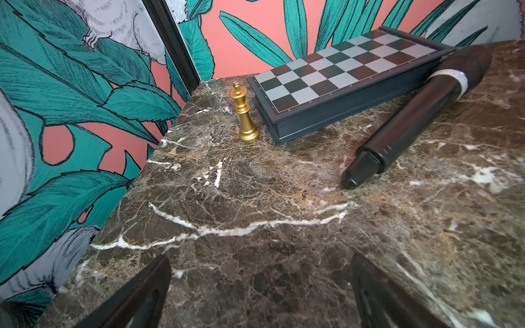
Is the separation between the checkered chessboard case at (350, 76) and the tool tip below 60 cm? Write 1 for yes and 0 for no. 1
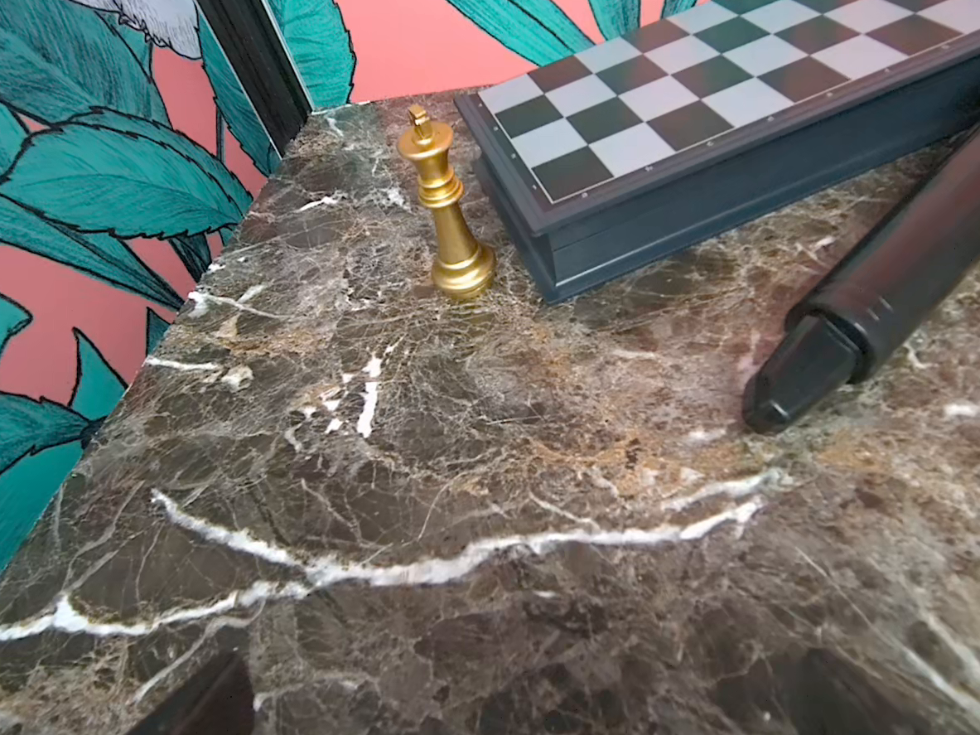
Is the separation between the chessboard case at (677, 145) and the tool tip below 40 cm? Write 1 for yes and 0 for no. 1
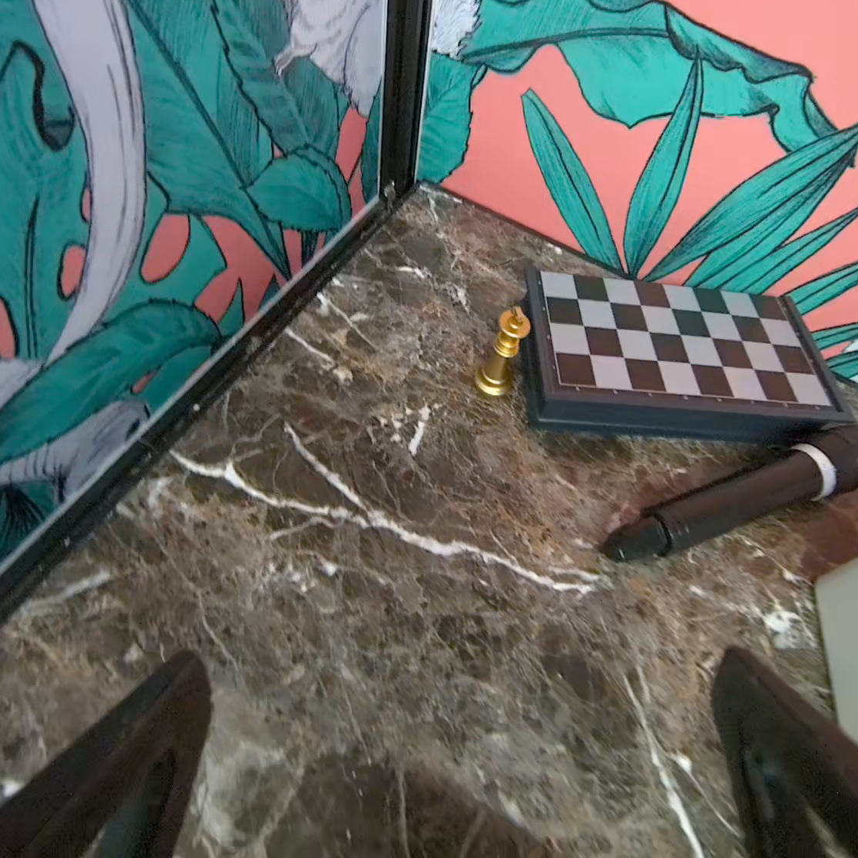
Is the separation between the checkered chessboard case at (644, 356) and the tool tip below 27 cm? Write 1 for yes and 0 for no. 0
